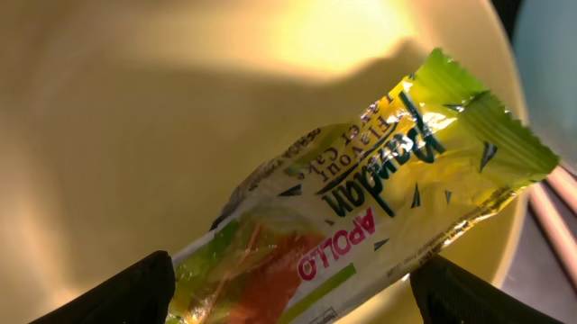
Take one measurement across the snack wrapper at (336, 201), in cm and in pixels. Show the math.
Actual span ≈ 5.1 cm
Edges: (295, 142), (391, 281)
Span in the image = sqrt((391 - 295)^2 + (281 - 142)^2) = 169 px
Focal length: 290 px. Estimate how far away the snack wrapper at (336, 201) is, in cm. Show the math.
Depth = focal length * actual span / span in the image = 290 * 5.1 / 169 = 8.8 cm
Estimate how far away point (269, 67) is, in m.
0.10
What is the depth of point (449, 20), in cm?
8.4
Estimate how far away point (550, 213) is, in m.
0.11
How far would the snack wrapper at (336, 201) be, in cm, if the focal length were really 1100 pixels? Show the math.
Depth = focal length * actual span / span in the image = 1100 * 5.1 / 169 = 33.2 cm
